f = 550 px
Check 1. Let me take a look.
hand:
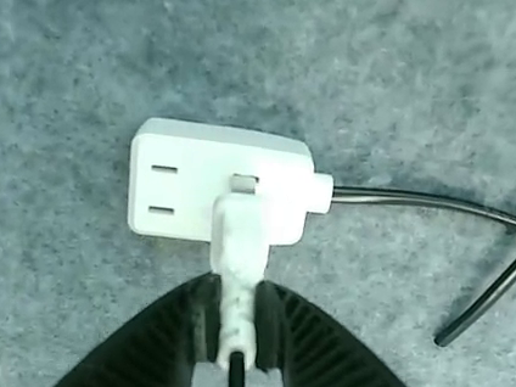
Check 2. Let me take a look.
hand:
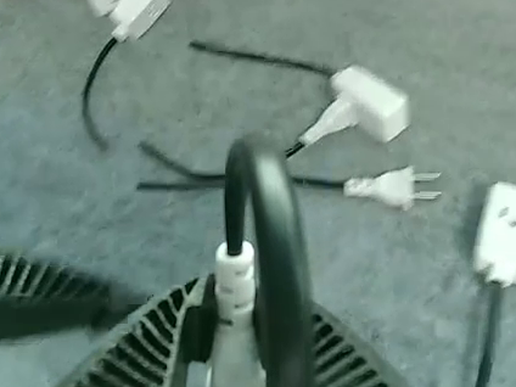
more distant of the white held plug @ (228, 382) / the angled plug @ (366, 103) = the angled plug
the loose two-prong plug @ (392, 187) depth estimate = 314 mm
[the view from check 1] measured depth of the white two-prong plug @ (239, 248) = 133 mm
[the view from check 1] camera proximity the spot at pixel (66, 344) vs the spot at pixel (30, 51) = the spot at pixel (30, 51)
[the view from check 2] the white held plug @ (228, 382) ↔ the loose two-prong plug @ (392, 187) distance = 219 mm
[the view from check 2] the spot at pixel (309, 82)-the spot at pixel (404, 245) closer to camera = the spot at pixel (404, 245)
